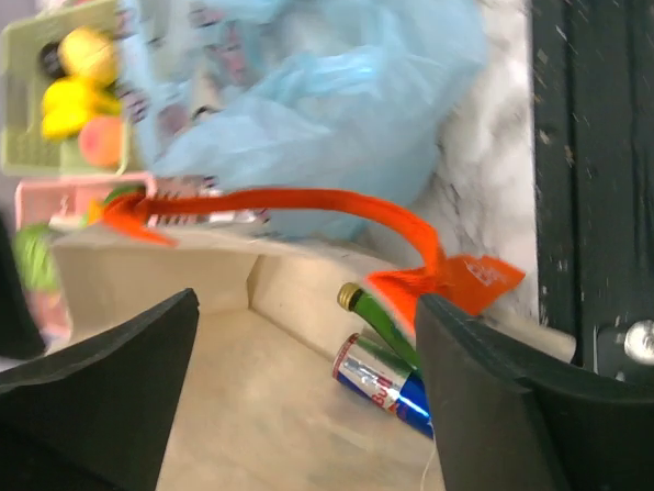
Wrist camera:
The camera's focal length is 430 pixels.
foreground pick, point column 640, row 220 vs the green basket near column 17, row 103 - point column 640, row 220
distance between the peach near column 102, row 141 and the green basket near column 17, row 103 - 8.9 inches
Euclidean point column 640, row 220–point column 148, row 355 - 14.7 inches
